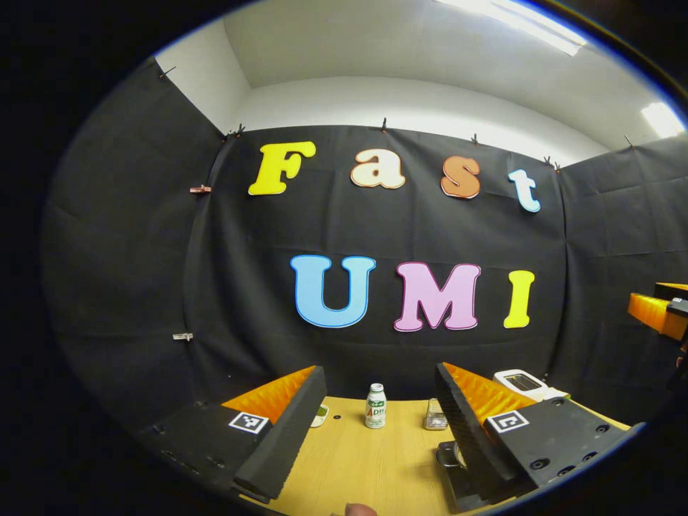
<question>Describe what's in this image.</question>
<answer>A fisheye view past a gripper's two dark jaws with orange inserts shows a wooden table with a few small items on it, in front of a black cloth backdrop with colorful letters spelling "Fast UMI".</answer>
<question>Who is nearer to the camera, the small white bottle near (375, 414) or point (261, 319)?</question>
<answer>The small white bottle near (375, 414).</answer>
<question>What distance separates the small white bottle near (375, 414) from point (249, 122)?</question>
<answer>1756 mm.</answer>
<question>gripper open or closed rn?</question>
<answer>Open</answer>
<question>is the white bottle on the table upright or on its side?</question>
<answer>Upright</answer>
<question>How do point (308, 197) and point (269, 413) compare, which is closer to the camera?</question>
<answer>Point (269, 413).</answer>
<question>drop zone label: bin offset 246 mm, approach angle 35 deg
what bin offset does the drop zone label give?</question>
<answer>The bin offset is 246 mm.</answer>
